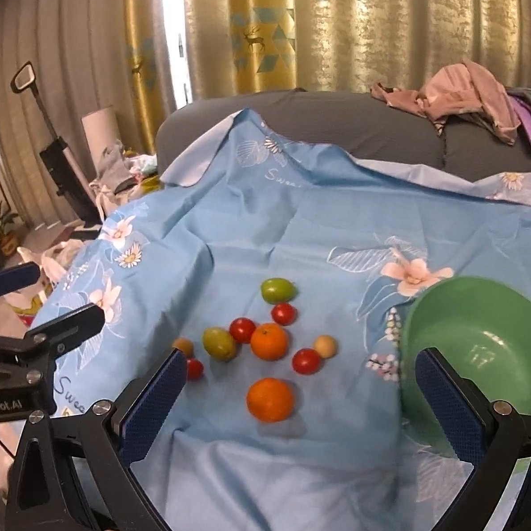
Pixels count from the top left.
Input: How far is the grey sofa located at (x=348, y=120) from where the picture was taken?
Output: 554 millimetres from the camera.
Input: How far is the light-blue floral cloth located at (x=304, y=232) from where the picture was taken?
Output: 448 millimetres from the camera.
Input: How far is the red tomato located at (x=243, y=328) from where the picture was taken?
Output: 303 millimetres from the camera.
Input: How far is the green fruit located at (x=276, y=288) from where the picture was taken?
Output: 342 millimetres from the camera.
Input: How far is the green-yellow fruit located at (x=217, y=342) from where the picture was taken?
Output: 282 millimetres from the camera.
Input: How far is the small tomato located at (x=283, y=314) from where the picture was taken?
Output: 322 millimetres from the camera.
